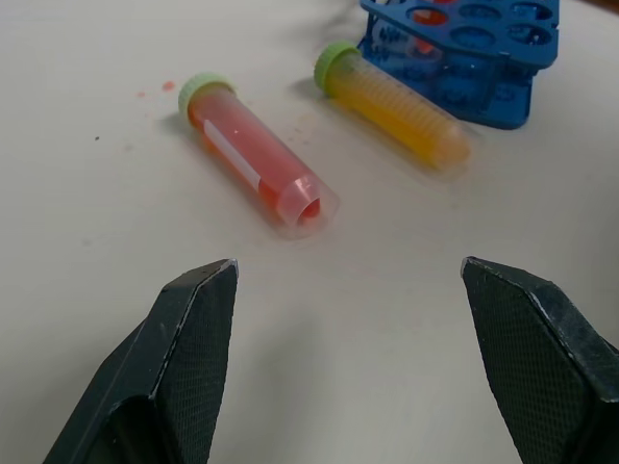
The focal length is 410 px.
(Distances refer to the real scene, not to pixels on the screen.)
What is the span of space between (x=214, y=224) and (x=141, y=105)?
117 mm

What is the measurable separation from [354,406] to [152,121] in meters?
0.204

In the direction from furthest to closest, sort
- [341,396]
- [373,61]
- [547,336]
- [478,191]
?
[373,61] → [478,191] → [341,396] → [547,336]

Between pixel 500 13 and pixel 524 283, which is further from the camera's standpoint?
pixel 500 13

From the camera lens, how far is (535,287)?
0.075 metres

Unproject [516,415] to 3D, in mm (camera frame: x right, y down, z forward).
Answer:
(39, 35, 76)

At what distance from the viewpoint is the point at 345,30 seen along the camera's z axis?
33.4cm

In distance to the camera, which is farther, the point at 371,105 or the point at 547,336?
the point at 371,105

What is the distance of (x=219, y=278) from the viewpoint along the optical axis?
0.089 metres

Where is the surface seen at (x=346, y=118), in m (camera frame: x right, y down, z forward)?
(0.023, -0.071, 0.259)

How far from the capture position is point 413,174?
0.746ft

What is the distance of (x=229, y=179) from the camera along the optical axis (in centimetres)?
22.3

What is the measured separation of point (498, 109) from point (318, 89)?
117 millimetres

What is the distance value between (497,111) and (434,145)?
0.204 ft

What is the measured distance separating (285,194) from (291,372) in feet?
0.281

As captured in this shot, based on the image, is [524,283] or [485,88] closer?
[524,283]

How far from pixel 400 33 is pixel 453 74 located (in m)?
0.051

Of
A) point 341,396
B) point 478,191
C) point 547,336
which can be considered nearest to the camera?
point 547,336

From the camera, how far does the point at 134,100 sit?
268mm

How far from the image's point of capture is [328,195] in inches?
8.47

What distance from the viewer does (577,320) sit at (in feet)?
0.222

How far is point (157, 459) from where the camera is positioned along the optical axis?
0.060 meters

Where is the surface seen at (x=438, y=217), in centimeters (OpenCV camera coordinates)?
(6.5, -0.7, 20.7)
